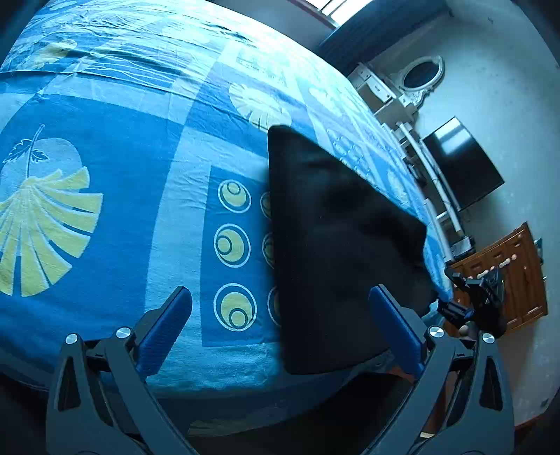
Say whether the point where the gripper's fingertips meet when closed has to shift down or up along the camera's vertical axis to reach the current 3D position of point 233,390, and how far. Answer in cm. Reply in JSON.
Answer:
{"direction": "down", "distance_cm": 7.9}

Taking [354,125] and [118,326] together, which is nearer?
[118,326]

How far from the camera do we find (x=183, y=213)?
15.6cm

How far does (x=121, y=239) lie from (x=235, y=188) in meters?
0.115

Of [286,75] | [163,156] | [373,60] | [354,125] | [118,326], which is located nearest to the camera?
[118,326]

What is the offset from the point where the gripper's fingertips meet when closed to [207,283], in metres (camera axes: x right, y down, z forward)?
(-0.051, 0.006, 0.013)

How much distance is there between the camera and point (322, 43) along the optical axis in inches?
79.13

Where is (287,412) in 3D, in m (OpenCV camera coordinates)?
(0.006, 0.157, 0.133)

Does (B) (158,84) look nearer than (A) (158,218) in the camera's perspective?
No

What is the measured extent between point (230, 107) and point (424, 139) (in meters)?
2.186

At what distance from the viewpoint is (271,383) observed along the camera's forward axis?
0.438 feet

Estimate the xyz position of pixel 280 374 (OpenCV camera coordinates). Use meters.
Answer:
(0.001, 0.116, 0.141)

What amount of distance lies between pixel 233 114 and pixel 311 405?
34.3 cm

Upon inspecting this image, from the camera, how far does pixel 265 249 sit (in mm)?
190

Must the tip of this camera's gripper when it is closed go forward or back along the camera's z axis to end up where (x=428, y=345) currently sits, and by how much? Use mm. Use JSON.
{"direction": "back", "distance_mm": 71}

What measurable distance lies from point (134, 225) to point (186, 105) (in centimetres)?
16.5

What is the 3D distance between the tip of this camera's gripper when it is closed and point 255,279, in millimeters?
44

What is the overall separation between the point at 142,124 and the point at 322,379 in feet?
0.970

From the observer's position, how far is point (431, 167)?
1469 millimetres

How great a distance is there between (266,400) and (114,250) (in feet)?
0.508

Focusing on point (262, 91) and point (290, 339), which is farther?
point (262, 91)

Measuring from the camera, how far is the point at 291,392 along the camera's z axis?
14.0cm

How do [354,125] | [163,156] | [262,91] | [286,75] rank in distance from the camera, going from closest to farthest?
1. [163,156]
2. [262,91]
3. [286,75]
4. [354,125]

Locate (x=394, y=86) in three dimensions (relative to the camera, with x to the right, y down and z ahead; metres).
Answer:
(1.455, -1.779, 2.036)

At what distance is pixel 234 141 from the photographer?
0.230 m

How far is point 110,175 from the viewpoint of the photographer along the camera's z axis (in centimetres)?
12.6

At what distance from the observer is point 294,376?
0.147 m
